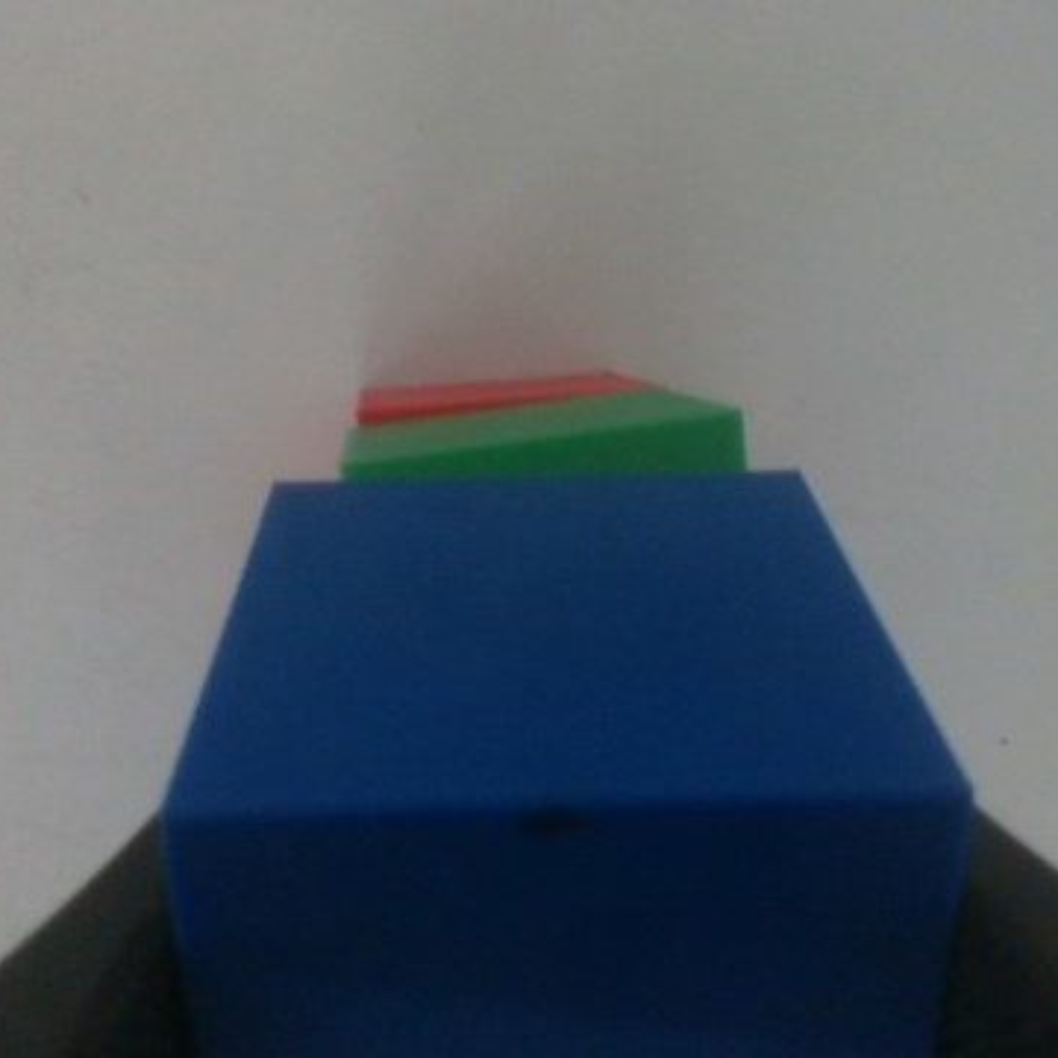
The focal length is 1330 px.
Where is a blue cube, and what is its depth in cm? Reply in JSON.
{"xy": [571, 803], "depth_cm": 9.7}
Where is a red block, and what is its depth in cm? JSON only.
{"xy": [401, 401], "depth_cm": 24.3}
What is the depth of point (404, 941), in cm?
9.6
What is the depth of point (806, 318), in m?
0.262
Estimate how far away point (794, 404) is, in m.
0.264
